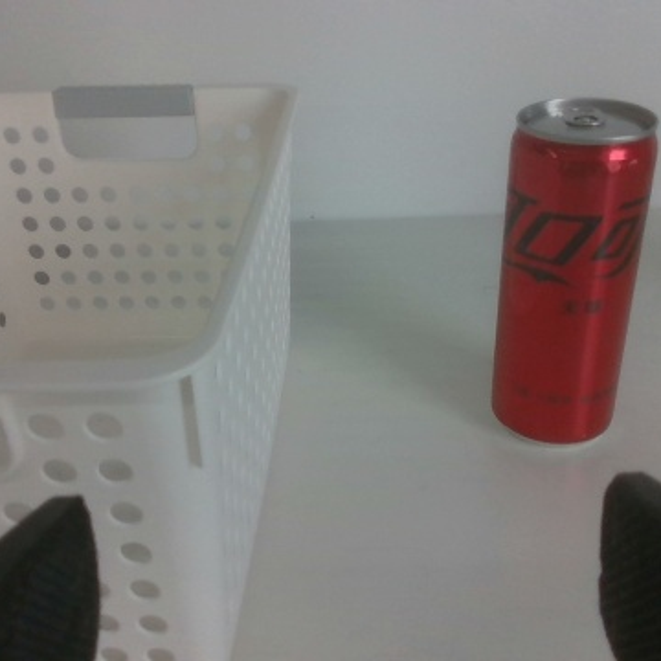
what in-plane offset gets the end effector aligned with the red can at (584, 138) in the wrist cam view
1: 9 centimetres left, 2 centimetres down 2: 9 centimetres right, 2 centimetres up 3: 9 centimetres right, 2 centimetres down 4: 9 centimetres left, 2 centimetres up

2: 9 centimetres right, 2 centimetres up

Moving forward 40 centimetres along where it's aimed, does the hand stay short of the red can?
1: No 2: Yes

1: No

